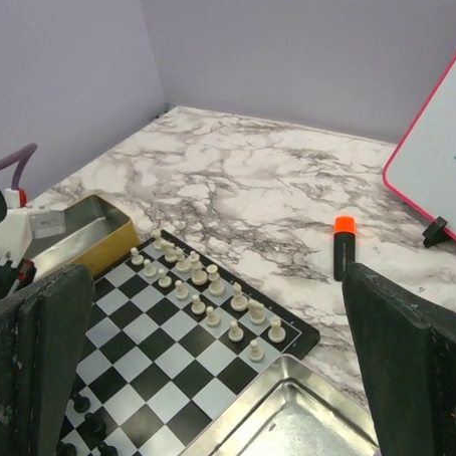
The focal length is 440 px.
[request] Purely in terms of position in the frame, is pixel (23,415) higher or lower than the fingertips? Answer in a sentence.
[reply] Pixel (23,415) is lower in the frame.
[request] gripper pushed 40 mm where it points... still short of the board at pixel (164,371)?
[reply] Yes
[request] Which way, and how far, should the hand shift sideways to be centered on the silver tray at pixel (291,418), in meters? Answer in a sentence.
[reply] The left/right gap between the gripper fingers and the silver tray at pixel (291,418) measures 0.062 m to the right.
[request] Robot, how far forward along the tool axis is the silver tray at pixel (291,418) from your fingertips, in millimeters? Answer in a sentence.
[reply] Along where the gripper points, the separation between its tips and the silver tray at pixel (291,418) is 35 mm.
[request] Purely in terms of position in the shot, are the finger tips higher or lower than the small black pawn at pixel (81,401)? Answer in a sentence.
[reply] The finger tips are higher in the shot.
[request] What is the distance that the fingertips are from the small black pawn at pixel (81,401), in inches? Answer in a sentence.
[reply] The small black pawn at pixel (81,401) sits 13.9 in from the gripper's fingertips.
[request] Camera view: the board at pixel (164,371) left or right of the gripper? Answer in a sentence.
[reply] Compared with the jaws, the board at pixel (164,371) is off to the left.
